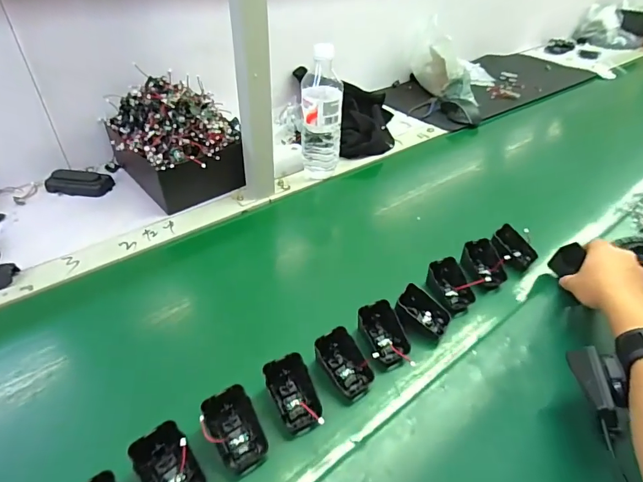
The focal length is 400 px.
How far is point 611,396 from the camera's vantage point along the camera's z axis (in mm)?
353

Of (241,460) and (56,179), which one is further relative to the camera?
(56,179)

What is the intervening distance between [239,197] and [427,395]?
0.437 meters

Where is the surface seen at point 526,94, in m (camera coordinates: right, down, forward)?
(0.578, -0.412, 1.124)

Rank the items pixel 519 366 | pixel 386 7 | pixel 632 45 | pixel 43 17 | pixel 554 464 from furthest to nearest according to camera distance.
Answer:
pixel 632 45 > pixel 386 7 > pixel 43 17 > pixel 519 366 > pixel 554 464

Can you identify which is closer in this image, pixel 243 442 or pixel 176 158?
pixel 243 442

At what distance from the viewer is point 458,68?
103.4 cm

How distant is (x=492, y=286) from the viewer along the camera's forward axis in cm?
55.6

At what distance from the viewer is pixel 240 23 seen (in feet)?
1.709

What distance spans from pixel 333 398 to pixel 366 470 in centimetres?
7.7

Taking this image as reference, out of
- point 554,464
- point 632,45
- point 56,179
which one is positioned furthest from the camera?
point 632,45

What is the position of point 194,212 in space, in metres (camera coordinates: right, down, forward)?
(-0.210, -0.048, 0.657)

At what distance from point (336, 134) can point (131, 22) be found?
395 millimetres

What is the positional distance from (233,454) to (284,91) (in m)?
0.797

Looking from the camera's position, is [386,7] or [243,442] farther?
[386,7]

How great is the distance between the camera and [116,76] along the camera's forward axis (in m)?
0.705

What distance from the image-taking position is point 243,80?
0.566 meters

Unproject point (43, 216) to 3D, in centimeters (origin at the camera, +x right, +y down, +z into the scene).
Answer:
(-45.5, -4.0, 65.3)

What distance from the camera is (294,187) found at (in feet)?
2.371

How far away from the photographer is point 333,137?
72.2cm

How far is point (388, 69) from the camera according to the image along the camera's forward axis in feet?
3.640

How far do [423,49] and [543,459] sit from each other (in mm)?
1070

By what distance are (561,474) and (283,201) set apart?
20.82 inches
